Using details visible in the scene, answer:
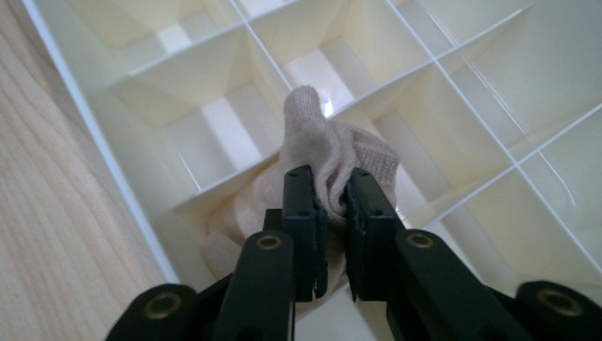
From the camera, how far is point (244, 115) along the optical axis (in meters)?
0.174

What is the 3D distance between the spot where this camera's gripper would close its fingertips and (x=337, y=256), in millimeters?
29

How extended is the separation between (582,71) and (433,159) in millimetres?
76

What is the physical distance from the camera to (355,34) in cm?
17.9

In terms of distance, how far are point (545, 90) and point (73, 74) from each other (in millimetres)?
209

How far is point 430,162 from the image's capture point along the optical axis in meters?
0.176

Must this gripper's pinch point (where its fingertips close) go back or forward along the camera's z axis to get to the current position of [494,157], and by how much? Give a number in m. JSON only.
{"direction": "forward", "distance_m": 0.023}

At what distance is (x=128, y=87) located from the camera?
5.06 inches

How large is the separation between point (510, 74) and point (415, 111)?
0.199 ft

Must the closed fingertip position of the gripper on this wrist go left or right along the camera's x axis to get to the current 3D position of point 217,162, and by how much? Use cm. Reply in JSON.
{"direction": "left", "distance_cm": 5.3}

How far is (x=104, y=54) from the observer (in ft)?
0.532

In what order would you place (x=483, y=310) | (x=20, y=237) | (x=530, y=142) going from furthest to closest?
(x=530, y=142) > (x=20, y=237) > (x=483, y=310)

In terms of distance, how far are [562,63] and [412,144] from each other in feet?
0.256

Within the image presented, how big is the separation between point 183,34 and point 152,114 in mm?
63

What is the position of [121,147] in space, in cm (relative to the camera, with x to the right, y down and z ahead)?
(-5.8, -0.8, 10.0)

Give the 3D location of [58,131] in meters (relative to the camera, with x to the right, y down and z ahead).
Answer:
(-0.131, -0.021, 0.167)

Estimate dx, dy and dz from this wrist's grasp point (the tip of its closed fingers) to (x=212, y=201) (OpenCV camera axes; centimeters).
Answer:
(-4.3, 0.5, 0.6)

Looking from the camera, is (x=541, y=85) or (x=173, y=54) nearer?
(x=173, y=54)

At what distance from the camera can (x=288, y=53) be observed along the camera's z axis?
0.176 m

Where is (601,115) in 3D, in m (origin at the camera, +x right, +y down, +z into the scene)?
(0.140, -0.025, 0.143)

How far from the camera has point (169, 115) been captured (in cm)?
16.3

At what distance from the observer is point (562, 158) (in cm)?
16.8

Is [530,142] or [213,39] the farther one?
[530,142]

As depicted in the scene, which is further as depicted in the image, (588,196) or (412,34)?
(588,196)

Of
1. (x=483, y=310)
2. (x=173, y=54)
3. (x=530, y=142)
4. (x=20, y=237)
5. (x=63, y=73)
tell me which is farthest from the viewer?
(x=530, y=142)

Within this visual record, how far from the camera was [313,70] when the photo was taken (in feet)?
0.611

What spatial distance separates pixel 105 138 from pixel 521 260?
18.9 centimetres
